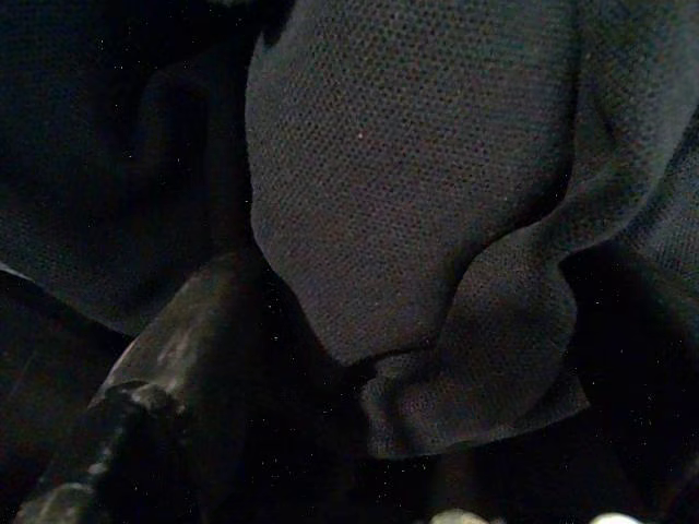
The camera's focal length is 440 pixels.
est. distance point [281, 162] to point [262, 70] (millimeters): 15
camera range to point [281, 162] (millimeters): 73
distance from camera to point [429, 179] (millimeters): 69
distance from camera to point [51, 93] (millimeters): 73
